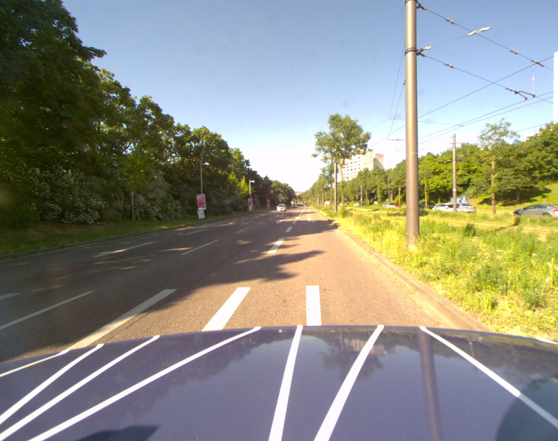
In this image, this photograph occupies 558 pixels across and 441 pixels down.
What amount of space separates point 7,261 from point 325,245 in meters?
11.1

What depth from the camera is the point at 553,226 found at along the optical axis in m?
11.5

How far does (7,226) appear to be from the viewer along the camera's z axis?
1279cm

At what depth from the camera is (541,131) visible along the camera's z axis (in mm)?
33056

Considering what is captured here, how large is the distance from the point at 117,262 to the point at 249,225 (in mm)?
12459

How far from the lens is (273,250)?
895 centimetres

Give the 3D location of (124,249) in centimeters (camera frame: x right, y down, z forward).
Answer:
(-642, 118, 1085)

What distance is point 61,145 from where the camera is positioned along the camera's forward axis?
1138cm

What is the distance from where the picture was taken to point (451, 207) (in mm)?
26291

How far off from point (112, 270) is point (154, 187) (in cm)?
1920

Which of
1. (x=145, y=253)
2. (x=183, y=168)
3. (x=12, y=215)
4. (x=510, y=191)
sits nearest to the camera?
(x=145, y=253)

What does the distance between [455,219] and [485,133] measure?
845 centimetres

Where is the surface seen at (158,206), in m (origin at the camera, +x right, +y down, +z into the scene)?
(-10.92, -1.37, 23.27)

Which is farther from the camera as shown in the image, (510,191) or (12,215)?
(510,191)

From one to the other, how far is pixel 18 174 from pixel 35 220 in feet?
9.49

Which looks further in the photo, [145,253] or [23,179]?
[23,179]

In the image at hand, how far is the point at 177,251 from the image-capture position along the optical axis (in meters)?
9.69

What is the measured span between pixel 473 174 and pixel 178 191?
52.2 meters

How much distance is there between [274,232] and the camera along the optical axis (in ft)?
49.0

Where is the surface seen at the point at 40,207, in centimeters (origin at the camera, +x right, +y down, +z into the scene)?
(-1324, -76, 1476)

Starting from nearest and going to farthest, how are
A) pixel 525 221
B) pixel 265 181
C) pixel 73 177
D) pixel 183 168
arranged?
pixel 525 221, pixel 73 177, pixel 183 168, pixel 265 181

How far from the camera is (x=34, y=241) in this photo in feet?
41.2
